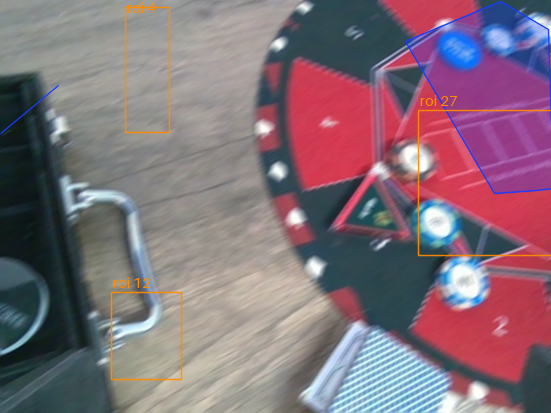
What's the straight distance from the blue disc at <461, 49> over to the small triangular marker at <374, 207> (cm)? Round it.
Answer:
22 centimetres
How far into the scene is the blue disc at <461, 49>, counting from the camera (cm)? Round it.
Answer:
46 centimetres
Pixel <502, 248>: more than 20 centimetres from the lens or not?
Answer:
Yes
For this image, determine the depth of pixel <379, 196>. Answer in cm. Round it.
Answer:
37 centimetres
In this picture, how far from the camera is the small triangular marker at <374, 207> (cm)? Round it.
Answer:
37 centimetres
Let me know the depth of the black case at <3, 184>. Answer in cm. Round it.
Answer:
33 centimetres
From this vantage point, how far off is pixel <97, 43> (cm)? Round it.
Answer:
39 centimetres
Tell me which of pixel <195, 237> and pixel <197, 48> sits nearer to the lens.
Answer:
Pixel <195, 237>
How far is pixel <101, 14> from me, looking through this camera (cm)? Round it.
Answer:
41 centimetres
